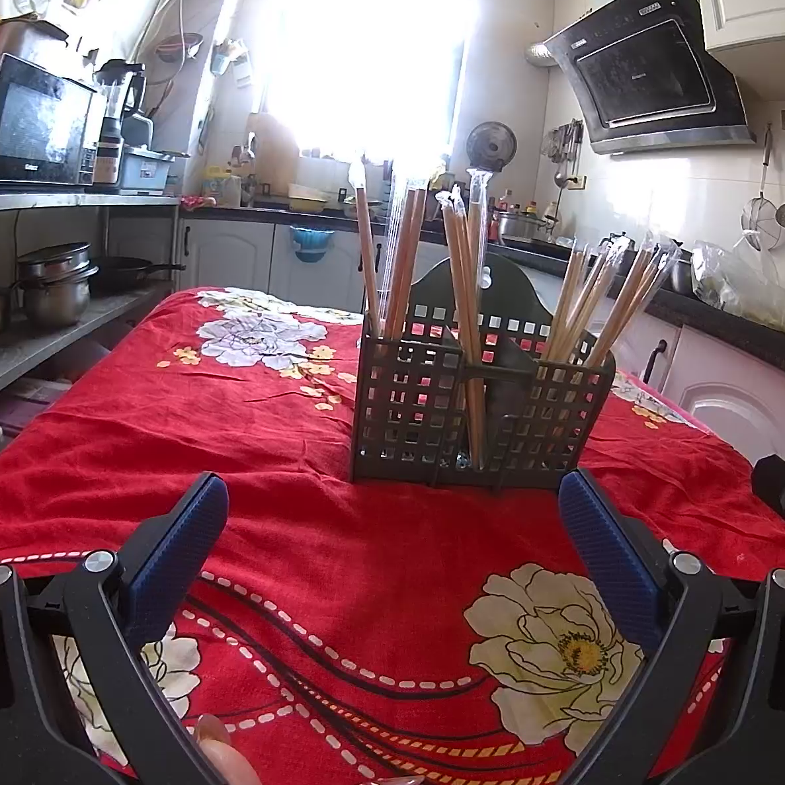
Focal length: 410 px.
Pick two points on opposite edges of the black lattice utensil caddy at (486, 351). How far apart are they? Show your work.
True size ≈ 17.4 cm
Endpoints: (478, 485), (493, 255)
Apparent size = √((493 - 478)² + (485 - 255)²) = 230 px
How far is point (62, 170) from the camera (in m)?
0.65
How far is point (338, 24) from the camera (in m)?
1.77
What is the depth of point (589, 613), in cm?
17.4
